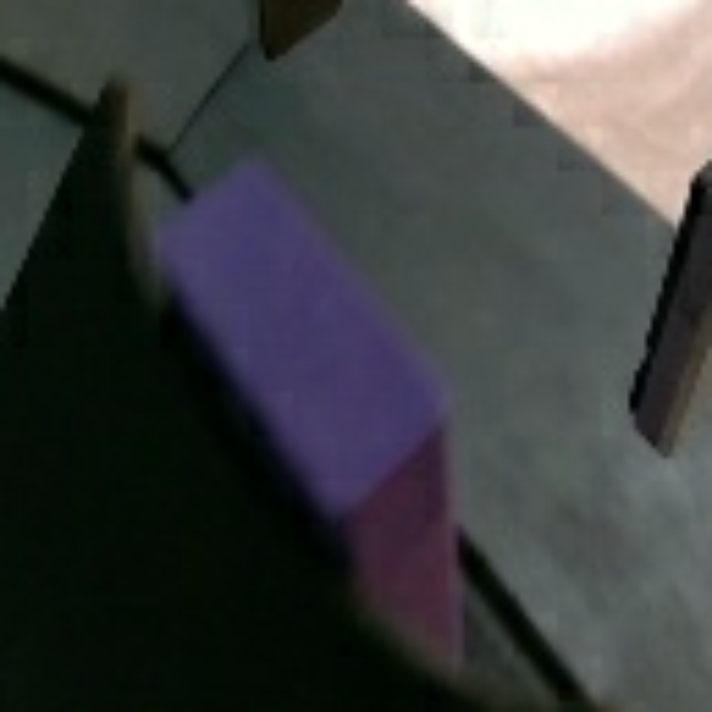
What's the z-distance of the point at x=659, y=604 from the camera? I need it in inches. Format: JSON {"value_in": 13}
Does the gap between the lens and the point at x=466, y=477 exceed 6.2 inches? Format: JSON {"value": true}
What's the z-distance of the point at x=654, y=499 from the camera? I need it in inches. Format: JSON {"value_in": 14}
